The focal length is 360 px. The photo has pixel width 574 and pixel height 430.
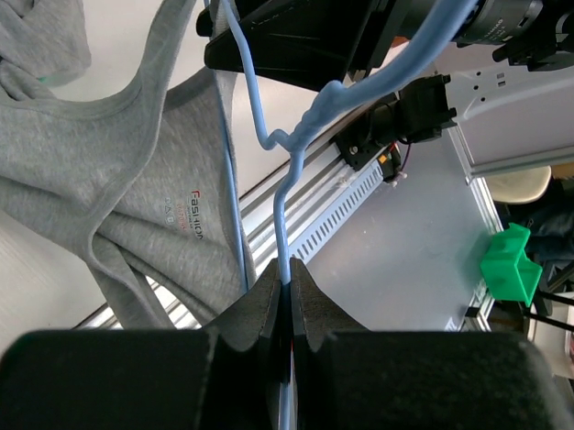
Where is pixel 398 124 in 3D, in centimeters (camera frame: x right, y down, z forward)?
(17.5, -14.3, 56.6)

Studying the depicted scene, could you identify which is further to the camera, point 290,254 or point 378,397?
point 290,254

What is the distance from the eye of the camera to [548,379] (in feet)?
0.105

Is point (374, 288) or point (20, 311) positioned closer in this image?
point (20, 311)

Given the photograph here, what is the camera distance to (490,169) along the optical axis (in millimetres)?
846

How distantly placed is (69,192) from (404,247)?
56.4 centimetres

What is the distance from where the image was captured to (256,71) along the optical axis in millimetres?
217

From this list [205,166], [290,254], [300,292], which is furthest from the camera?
[290,254]

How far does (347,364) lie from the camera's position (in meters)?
0.032

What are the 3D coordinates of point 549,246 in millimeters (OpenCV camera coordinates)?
(1443, 171, 1939)

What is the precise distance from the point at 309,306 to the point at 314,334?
0.065 ft

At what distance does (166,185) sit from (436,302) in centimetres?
64.2

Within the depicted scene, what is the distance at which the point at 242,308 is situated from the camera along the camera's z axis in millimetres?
90

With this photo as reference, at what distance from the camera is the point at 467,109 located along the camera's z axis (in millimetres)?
489

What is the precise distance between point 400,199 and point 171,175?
51.8 cm

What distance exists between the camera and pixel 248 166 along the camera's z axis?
0.461m

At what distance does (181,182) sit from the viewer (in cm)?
23.7

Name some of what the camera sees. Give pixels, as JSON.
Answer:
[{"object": "blue wire", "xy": [292, 169]}]
